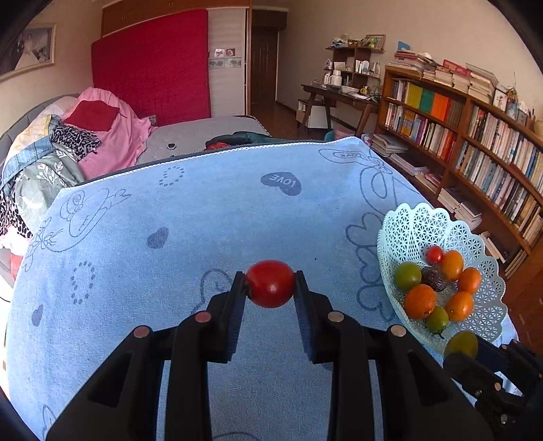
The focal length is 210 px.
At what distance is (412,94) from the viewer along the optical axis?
1116 millimetres

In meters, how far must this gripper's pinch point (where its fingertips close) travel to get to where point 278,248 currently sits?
0.12

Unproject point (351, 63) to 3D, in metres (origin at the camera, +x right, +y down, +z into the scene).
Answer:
(0.972, -1.900, 1.793)

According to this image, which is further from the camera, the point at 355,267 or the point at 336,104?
the point at 336,104

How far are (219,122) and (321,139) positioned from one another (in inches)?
56.24

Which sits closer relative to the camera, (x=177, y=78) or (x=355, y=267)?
(x=355, y=267)

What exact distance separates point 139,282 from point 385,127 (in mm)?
1901

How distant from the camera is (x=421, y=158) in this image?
1.34m

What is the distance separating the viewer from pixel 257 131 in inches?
63.31

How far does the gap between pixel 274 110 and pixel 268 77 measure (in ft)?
4.61

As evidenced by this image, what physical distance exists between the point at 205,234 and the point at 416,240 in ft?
0.95

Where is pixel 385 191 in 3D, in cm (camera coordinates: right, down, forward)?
(21.8, -6.2, 34.8)

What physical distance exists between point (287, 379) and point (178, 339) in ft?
0.44

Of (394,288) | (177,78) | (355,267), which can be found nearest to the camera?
(394,288)

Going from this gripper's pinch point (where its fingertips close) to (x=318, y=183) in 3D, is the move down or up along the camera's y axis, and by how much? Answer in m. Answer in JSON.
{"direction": "up", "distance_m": 0.104}

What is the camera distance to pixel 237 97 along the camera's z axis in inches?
111.24

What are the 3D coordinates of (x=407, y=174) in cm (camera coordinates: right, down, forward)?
(108.8, -39.4, 135.4)

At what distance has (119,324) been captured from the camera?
159 mm

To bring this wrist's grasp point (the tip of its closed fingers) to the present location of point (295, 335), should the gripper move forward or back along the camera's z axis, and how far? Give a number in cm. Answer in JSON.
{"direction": "forward", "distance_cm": 4.7}

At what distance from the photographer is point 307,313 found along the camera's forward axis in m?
0.08

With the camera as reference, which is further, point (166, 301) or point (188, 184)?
point (188, 184)

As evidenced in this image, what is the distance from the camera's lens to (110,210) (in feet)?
0.91

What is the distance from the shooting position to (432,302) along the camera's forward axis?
0.15 metres

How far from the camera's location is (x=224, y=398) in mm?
129

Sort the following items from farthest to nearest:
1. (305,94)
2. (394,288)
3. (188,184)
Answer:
(305,94) > (188,184) > (394,288)

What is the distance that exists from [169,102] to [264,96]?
10.142 ft

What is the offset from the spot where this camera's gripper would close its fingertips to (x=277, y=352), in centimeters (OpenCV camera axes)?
(0.7, 8.2, 3.4)
